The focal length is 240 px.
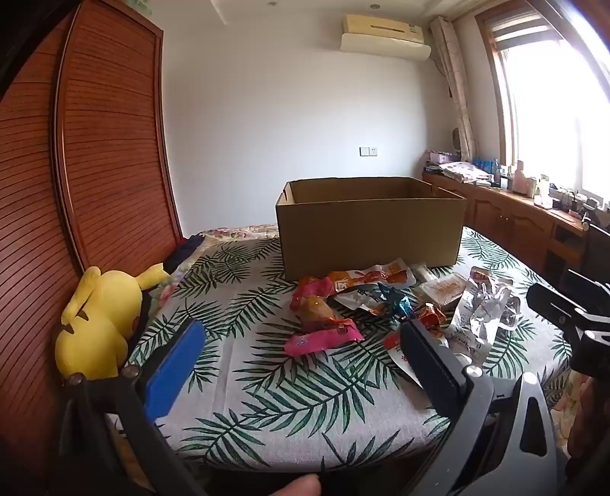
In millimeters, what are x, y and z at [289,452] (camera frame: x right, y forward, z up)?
(-11, 130, -151)

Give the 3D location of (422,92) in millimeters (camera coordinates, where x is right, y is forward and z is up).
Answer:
(1189, 1700, 1597)

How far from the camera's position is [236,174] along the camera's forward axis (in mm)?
2011

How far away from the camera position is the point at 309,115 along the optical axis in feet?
5.970

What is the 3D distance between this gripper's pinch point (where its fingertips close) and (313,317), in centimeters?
11.8

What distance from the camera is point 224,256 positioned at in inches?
18.68

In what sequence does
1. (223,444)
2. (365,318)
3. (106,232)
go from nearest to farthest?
(223,444) → (365,318) → (106,232)

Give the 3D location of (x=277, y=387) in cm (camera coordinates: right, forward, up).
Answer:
(-2.4, 19.3, -12.6)

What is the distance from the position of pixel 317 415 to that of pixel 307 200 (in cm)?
45.2

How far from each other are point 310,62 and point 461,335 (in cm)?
227.9

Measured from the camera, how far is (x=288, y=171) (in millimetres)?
2034

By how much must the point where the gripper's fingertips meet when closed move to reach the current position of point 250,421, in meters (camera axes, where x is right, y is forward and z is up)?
(-0.045, 0.028, -0.109)

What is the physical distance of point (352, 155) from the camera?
6.517 feet

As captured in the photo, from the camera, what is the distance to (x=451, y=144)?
75.25 inches

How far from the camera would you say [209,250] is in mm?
507

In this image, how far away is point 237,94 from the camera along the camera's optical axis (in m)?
1.694

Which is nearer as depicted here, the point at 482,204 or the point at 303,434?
the point at 303,434

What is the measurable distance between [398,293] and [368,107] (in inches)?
83.68

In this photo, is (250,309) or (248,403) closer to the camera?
(248,403)

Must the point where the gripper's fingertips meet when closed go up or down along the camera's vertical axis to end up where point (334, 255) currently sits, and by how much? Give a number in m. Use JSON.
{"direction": "up", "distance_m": 0.031}

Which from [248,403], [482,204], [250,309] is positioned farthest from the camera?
[482,204]

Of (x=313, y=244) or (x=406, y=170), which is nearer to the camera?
(x=313, y=244)

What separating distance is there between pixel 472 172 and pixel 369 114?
105.2 cm

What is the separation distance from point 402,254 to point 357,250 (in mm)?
75

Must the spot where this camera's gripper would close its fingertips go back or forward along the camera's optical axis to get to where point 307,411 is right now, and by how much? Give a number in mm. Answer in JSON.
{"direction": "forward", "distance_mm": 37}

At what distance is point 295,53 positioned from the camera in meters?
1.546

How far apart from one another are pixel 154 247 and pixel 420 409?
3.811 ft
